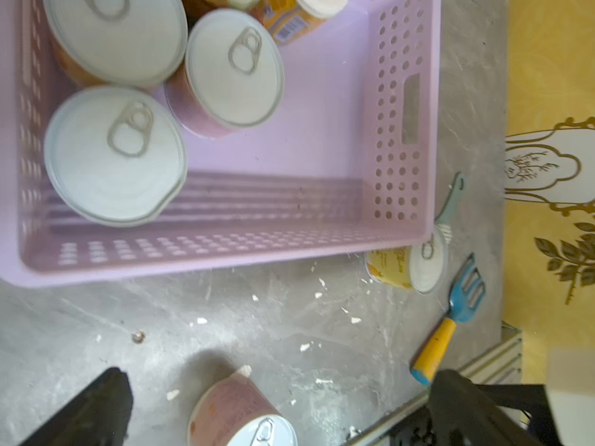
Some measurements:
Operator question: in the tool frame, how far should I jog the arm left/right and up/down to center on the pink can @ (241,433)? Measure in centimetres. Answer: left 2.5, down 16.2
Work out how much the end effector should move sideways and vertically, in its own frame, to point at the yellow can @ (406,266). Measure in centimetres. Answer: right 14.2, down 12.1
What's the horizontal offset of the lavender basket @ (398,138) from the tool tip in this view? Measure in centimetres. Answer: right 13.5
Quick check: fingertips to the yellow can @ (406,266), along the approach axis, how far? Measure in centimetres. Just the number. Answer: 21.7
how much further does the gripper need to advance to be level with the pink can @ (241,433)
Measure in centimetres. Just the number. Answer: 7.9
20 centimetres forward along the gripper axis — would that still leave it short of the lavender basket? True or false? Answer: True.
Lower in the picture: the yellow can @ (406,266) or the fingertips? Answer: The fingertips.
